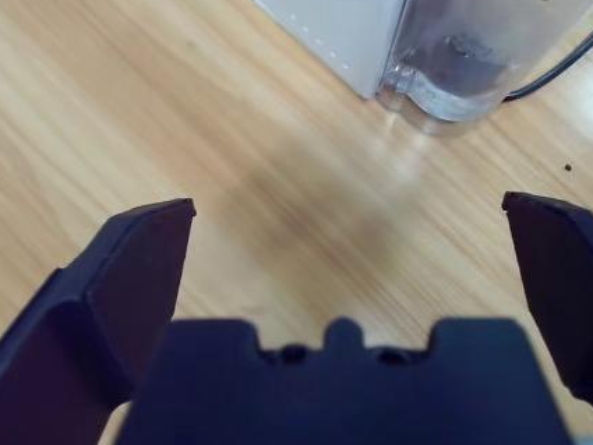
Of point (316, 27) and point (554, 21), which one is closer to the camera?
point (554, 21)

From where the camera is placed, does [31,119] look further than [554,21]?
Yes

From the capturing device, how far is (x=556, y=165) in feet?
0.889

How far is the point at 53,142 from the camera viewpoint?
0.937ft

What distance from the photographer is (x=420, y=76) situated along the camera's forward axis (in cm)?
22.9

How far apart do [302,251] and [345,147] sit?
7.7cm

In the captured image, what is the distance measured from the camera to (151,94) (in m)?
0.290

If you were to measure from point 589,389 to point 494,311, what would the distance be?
0.192m

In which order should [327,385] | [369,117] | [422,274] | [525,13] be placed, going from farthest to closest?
[369,117] → [422,274] → [525,13] → [327,385]

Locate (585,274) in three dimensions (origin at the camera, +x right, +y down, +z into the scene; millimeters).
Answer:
(59, 11, 79)

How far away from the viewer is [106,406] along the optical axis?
0.089 metres

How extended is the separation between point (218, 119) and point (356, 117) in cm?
9.3

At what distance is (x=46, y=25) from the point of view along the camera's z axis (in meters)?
0.301

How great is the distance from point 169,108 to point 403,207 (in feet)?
0.558

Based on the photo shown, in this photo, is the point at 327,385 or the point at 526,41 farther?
the point at 526,41

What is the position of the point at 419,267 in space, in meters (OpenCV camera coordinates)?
(0.080, 0.029, 0.263)

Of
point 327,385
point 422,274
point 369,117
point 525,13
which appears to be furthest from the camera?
point 369,117

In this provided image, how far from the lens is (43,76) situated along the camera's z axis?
295mm

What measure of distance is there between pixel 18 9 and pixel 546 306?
0.368 metres

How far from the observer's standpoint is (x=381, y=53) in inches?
8.98

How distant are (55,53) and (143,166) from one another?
102mm

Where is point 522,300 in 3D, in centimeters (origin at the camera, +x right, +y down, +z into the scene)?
(14.7, 5.1, 25.6)

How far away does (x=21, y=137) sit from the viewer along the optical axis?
0.287 metres
